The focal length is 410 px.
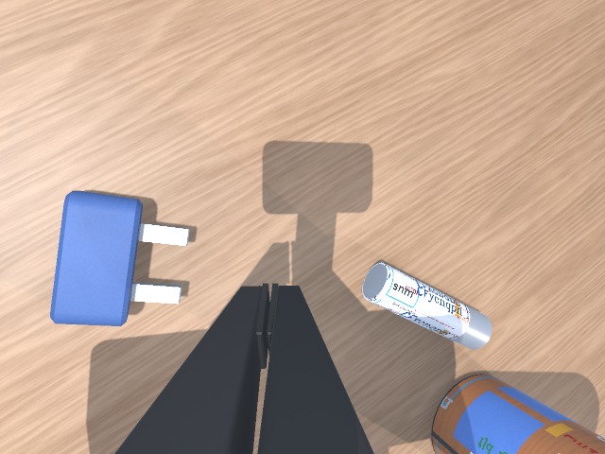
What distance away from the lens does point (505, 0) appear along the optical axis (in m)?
0.20

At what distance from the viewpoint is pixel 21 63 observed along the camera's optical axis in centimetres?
14.1

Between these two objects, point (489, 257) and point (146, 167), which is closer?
point (146, 167)

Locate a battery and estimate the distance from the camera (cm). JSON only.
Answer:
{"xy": [425, 306], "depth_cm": 18.2}

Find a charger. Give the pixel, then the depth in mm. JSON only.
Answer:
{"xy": [105, 260], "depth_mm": 138}

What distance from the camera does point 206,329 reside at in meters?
0.17

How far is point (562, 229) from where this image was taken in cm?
23.0

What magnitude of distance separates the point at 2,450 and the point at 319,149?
0.17 meters

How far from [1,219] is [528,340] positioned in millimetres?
255

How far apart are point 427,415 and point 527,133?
15.5 centimetres

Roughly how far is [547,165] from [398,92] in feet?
0.32

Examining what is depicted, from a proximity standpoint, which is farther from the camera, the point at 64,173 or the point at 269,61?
the point at 269,61

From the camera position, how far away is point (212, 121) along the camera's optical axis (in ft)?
0.54

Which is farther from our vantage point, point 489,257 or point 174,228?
point 489,257

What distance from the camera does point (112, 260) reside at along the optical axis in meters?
0.14

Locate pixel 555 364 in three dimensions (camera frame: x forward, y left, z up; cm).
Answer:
(23.7, -14.6, -7.9)

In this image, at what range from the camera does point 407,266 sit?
0.20 metres

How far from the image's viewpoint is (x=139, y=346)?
6.37 inches

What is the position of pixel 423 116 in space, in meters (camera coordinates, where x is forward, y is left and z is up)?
(0.195, -0.058, 0.052)
